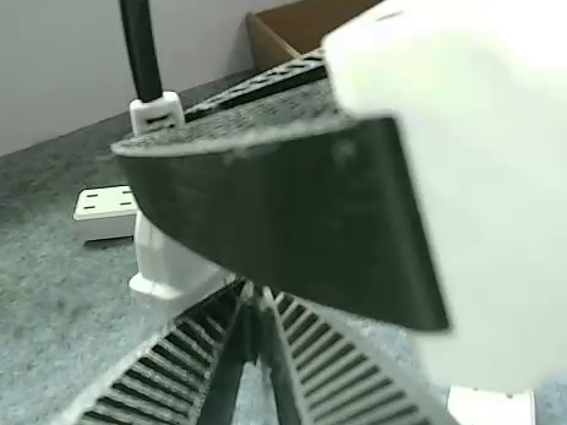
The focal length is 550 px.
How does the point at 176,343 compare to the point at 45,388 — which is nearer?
the point at 176,343

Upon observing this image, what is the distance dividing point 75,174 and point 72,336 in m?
0.157

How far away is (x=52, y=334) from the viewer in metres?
0.284

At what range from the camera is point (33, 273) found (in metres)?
0.323

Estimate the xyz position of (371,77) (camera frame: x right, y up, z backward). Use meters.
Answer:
(0.007, 0.011, -0.045)

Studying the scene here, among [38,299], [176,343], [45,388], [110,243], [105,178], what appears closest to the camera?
[176,343]

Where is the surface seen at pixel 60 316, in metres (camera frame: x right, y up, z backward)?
(-0.119, -0.055, -0.294)

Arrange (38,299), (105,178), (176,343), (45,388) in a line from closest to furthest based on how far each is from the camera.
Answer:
1. (176,343)
2. (45,388)
3. (38,299)
4. (105,178)

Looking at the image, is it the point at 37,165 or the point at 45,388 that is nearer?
the point at 45,388

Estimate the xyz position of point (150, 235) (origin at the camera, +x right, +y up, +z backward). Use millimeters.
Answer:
(-24, -4, -100)

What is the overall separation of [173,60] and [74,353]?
0.905 feet

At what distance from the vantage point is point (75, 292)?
0.306 meters

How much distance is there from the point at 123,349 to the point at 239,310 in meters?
0.172

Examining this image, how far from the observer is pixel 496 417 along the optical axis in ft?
0.660

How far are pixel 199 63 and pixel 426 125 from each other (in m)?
0.458

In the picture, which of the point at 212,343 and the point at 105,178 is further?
the point at 105,178

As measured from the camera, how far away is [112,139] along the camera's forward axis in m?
0.435

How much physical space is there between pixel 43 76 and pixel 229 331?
37.8cm

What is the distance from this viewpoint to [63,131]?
451 mm

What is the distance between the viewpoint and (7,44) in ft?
1.310

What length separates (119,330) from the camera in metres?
0.281

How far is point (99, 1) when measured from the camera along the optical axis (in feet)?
1.358

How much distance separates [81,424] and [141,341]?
19.5 cm
